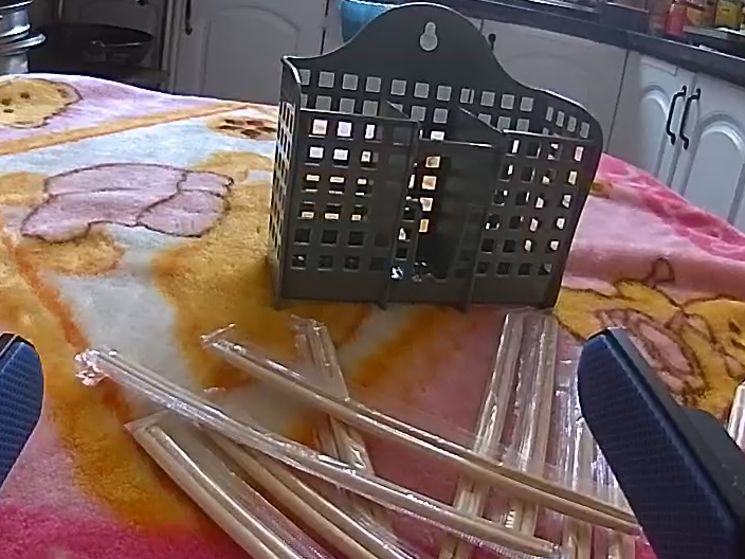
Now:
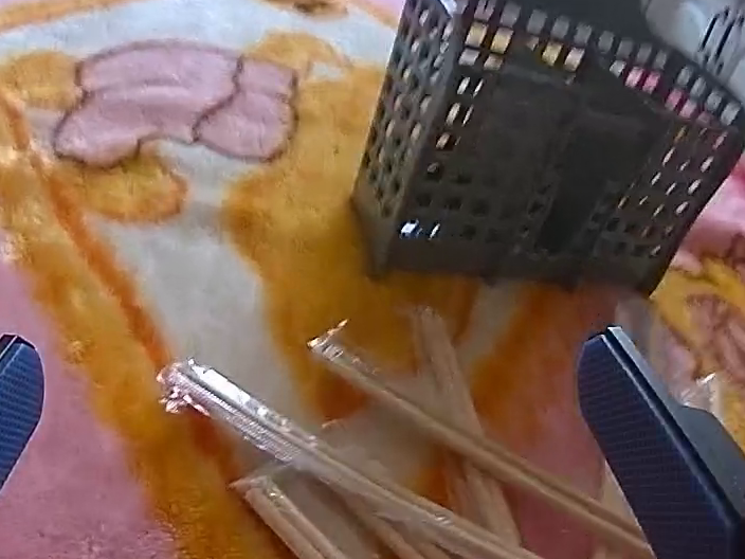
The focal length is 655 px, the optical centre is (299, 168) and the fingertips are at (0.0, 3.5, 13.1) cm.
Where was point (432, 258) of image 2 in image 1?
[324, 287]
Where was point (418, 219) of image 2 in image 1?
[303, 255]
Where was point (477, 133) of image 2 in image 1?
[336, 173]
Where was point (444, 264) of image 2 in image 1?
[338, 293]
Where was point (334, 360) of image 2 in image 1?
[223, 350]
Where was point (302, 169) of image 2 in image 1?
[225, 241]
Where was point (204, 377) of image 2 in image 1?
[114, 359]
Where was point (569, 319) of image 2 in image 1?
[461, 328]
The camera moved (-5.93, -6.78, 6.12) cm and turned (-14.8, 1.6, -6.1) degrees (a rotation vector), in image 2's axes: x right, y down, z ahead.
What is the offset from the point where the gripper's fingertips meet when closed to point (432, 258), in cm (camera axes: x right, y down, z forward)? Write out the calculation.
Match in image 1: (324, 287)
Lens distortion: small
Without the rotation = (324, 287) rotated by (14.8, -1.6, 6.1) degrees = (302, 118)
Parallax in y = 118 - 258 = -140 px
Pixels from centre = 118 - 168 = -50 px
Depth = (focal length * move down - pixels from centre * move ahead) / parallax = (655 * (-6.78) - (-50) * 6.12) / (-140) = (-4440.9 - (-306)) / (-140) = -4134.9 / (-140) = 29.5 cm
Right of the camera ≈ 6.1 cm
Down from the camera ≈ 4.2 cm
From the fingertips = (right, down, depth) - fingertips = (6.1, 4.2, 29.5) - (0.0, 3.5, 13.1) = (6.1, 0.7, 16.4) cm
Between the fingers? no
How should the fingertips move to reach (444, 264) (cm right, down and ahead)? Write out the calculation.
Match in image 1: (338, 293)
Lens distortion: small
Without the rotation = (338, 293) rotated by (14.8, -1.6, 6.1) degrees = (315, 125)
Parallax in y = 125 - 264 = -139 px
Pixels from centre = 125 - 168 = -43 px
Depth = (focal length * move down - pixels from centre * move ahead) / parallax = (655 * (-6.78) - (-43) * 6.12) / (-139) = (-4440.9 - (-263.16)) / (-139) = -4177.74 / (-139) = 30.1 cm
Right of the camera ≈ 6.9 cm
Down from the camera ≈ 4.5 cm
From the fingertips = (right, down, depth) - fingertips = (6.9, 4.5, 30.1) - (0.0, 3.5, 13.1) = (6.9, 1.0, 17.0) cm
Between the fingers? no
